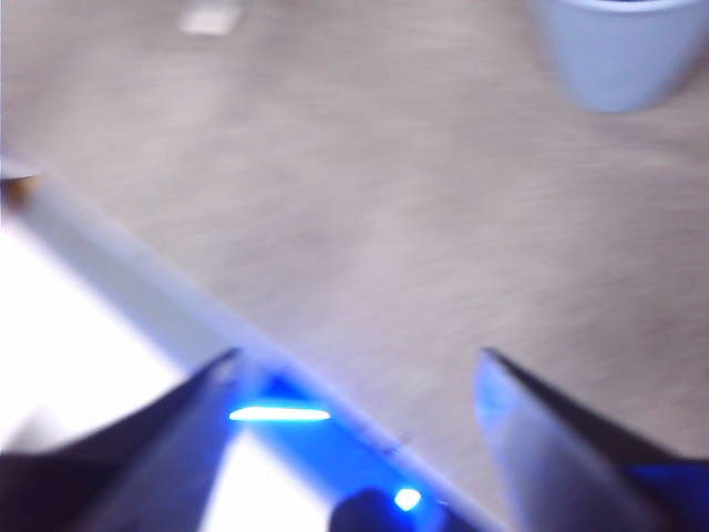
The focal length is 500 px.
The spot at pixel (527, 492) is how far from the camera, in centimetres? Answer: 9.7 centimeters
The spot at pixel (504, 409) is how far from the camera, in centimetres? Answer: 10.5 centimeters
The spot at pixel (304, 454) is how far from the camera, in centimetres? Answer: 29.3 centimeters
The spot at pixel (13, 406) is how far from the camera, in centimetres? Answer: 37.6 centimeters
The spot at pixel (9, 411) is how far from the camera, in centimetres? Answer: 37.7 centimeters
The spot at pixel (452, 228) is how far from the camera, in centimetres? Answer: 28.3 centimeters
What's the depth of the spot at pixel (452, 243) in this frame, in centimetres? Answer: 28.2 centimeters
